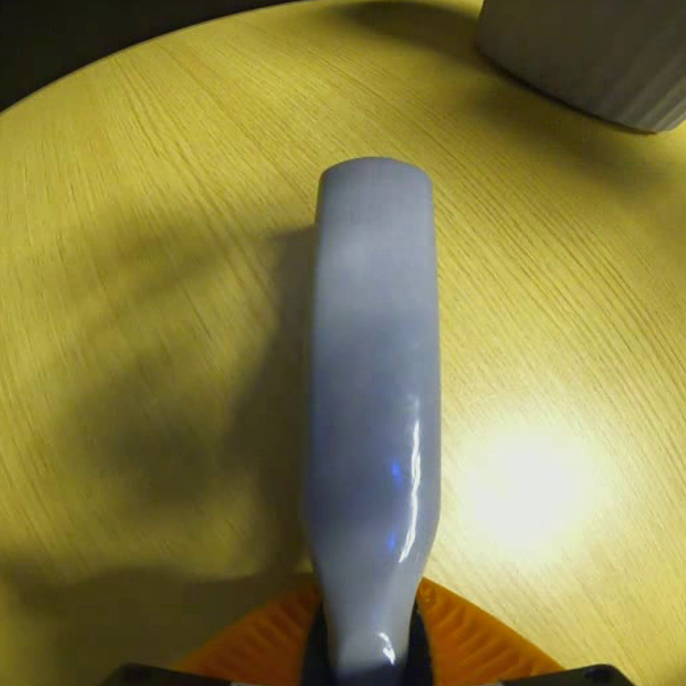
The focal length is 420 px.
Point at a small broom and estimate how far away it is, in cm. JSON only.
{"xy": [371, 396], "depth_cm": 9.7}
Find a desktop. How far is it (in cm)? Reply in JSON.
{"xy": [57, 304], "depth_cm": 11.7}
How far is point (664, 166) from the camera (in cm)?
17.5
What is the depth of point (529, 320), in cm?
14.1
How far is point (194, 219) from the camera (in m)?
0.13
